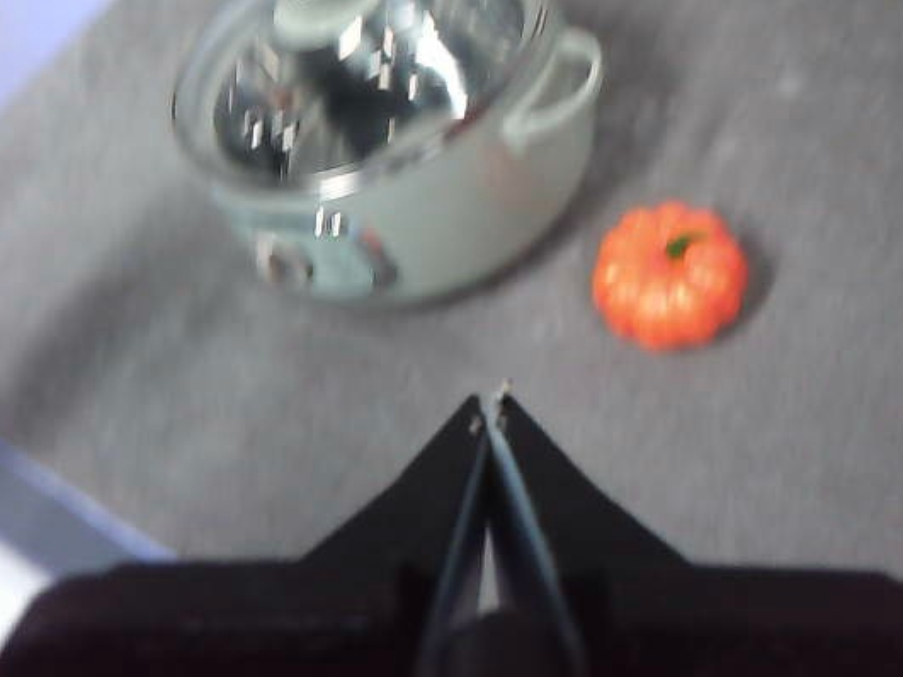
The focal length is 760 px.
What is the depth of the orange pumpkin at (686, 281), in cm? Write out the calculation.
Real size: about 7.8 cm
Opposite edges: (598, 254), (739, 298)
Size in pixels = sqrt((739 - 598)^2 + (298 - 254)^2) = 148 px
Distance = focal length * real size / size in pixels = 760 * 7.8 / 148 = 40.1 cm
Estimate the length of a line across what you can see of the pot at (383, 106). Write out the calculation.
Real size: about 21.9 cm
Opposite edges: (227, 212), (553, 7)
Size in pixels = sqrt((553 - 227)^2 + (212 - 7)^2) = 385 px
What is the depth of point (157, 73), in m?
0.763
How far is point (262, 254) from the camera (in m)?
0.440
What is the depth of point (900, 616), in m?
0.054
